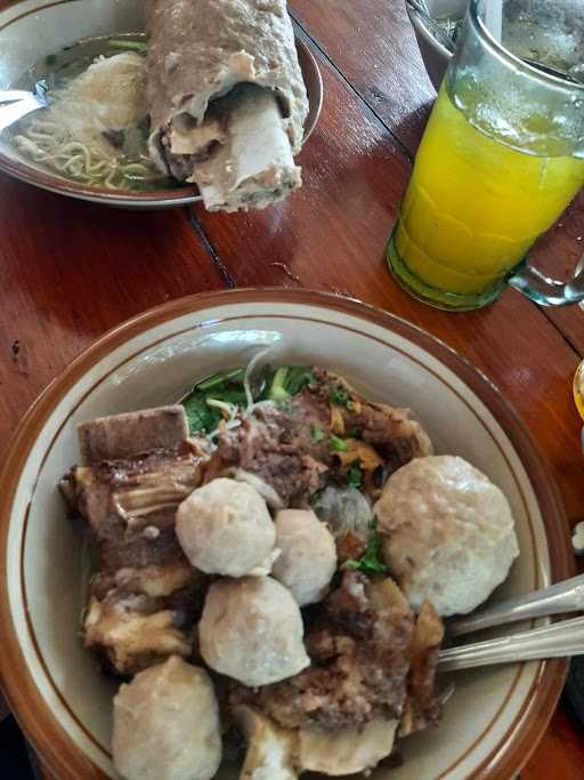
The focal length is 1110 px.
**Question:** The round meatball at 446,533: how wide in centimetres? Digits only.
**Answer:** 5.7

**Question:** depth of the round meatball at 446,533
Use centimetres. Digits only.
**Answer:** 39.1

